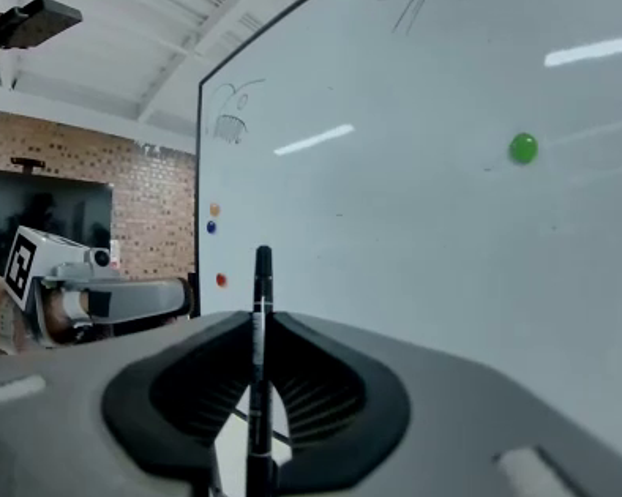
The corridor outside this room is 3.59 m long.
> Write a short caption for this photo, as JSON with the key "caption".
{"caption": "A gripper holds a black pen upright in front of a large whiteboard"}
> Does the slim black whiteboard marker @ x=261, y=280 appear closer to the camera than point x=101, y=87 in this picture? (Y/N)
Y
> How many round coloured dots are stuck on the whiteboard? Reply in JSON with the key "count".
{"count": 4}
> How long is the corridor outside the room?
3.59 m
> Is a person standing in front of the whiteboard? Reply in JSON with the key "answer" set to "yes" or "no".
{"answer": "no"}
